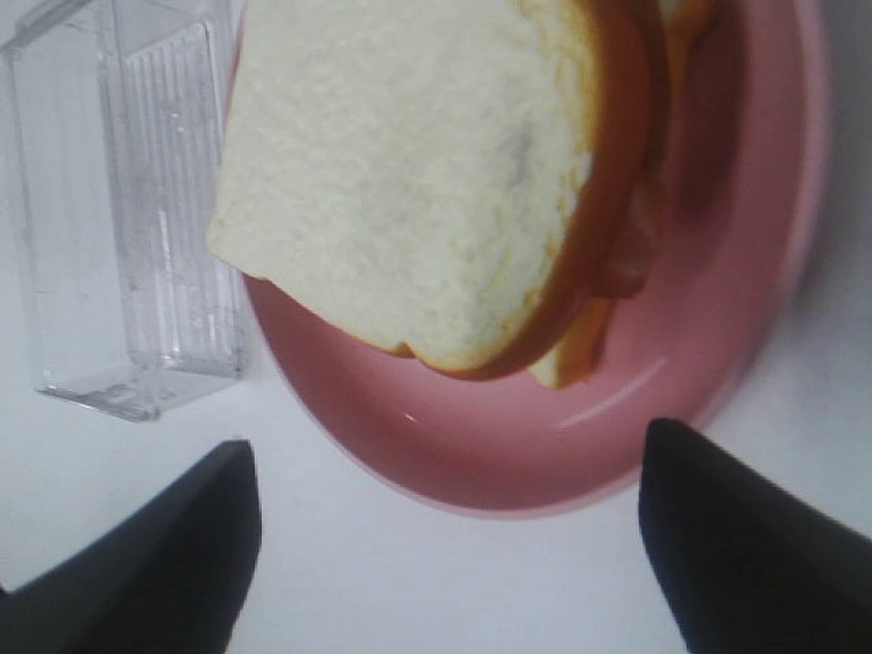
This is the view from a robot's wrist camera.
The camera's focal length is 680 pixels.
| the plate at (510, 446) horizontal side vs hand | right |
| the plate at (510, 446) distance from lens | 21.5 centimetres |
